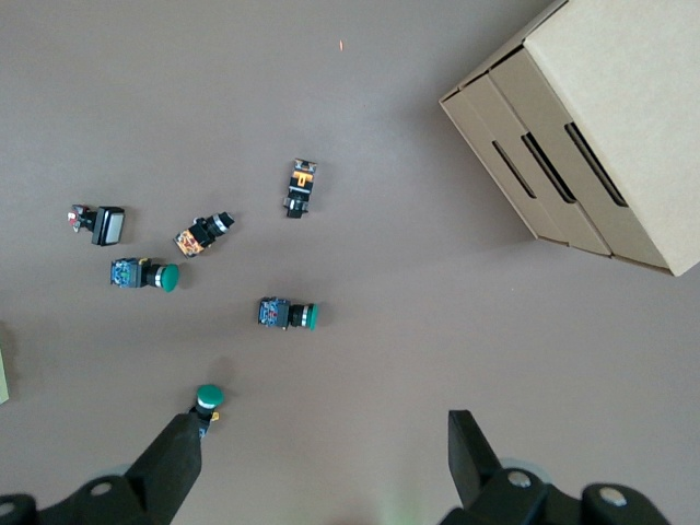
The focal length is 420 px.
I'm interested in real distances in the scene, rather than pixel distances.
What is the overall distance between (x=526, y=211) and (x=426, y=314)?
20.0 cm

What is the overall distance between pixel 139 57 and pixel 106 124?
0.095 meters

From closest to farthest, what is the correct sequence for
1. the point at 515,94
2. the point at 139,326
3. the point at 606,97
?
the point at 606,97 < the point at 515,94 < the point at 139,326

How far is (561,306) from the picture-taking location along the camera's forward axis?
2.079 feet

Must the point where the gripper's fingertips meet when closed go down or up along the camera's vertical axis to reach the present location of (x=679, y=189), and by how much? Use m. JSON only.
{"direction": "up", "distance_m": 0.122}

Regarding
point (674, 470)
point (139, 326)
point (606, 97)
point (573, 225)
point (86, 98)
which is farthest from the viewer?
point (674, 470)

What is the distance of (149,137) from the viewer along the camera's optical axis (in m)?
0.549

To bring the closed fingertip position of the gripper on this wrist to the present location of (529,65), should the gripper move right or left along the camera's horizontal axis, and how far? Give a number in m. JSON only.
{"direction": "right", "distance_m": 0.152}

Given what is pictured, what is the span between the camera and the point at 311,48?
0.542 m

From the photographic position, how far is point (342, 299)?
60.9 centimetres

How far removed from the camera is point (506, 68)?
1.198 feet

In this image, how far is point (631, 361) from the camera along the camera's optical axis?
65.9 cm

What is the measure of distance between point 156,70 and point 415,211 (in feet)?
1.256

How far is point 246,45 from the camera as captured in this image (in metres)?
0.536

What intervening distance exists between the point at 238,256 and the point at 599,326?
550 mm

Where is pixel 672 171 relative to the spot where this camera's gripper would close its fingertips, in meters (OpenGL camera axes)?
(0.274, 0.136, -0.182)

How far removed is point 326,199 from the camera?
22.83 inches

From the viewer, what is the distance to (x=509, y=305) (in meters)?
0.628

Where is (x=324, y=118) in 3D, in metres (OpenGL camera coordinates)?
(-0.037, 0.193, -0.559)

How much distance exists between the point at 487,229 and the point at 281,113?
32.5 centimetres

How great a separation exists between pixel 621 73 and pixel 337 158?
0.335 metres

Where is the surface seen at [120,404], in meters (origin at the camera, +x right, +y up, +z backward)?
(-0.340, -0.206, -0.617)

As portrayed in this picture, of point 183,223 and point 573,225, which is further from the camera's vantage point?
point 183,223

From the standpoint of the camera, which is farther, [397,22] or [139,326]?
[139,326]

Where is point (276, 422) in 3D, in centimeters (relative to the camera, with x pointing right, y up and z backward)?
(-11.6, -24.0, -63.9)

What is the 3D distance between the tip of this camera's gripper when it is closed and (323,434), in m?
0.526
